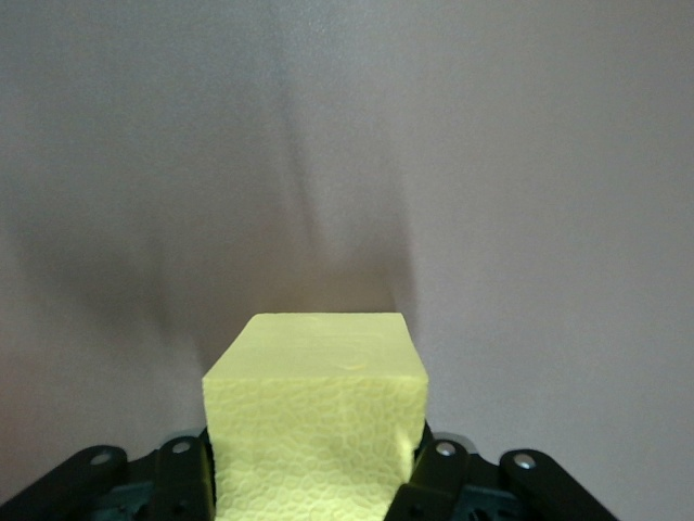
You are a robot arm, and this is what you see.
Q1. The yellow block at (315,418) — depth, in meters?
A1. 0.111 meters.

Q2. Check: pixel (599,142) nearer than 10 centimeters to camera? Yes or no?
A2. No.

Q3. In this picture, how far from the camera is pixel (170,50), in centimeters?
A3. 14.5 centimeters.

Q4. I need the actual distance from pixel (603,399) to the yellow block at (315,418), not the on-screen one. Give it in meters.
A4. 0.154 meters.

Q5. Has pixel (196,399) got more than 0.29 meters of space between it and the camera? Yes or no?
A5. No.

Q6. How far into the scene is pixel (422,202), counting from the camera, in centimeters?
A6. 16.6 centimeters.

